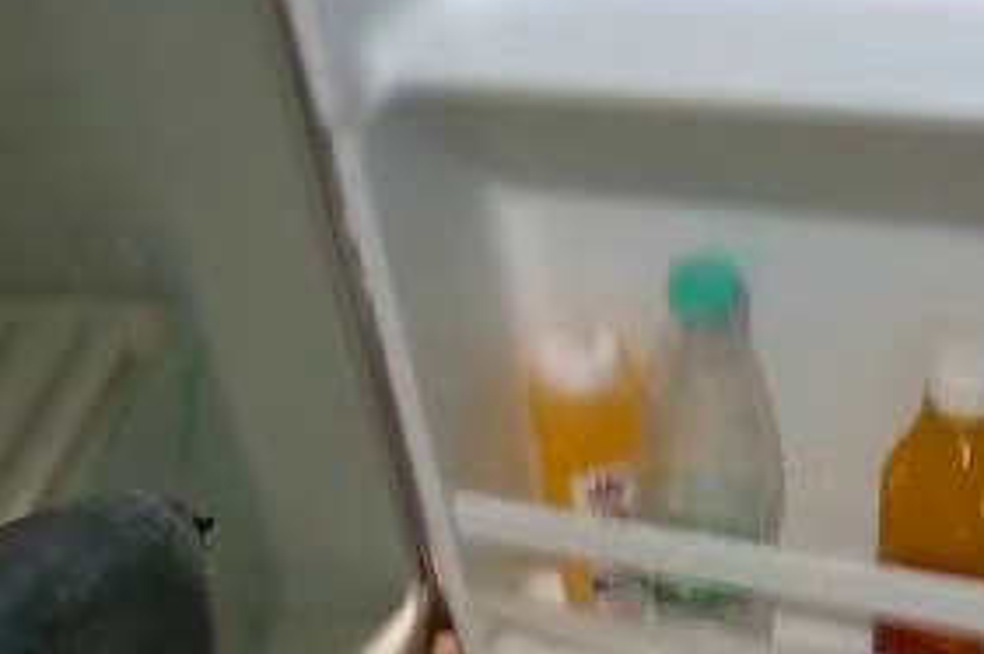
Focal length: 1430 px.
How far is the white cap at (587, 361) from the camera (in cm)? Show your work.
Physical size ≈ 3.9 cm
Endpoints: (534, 361), (621, 361)
Size in the image = 621 − 534 = 87 px
Depth = focal length × physical size ÷ size in the image = 1430 × 3.9 ÷ 87 = 64.1 cm
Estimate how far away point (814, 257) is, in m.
0.56
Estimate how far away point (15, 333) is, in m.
0.62
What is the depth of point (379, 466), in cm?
68.0
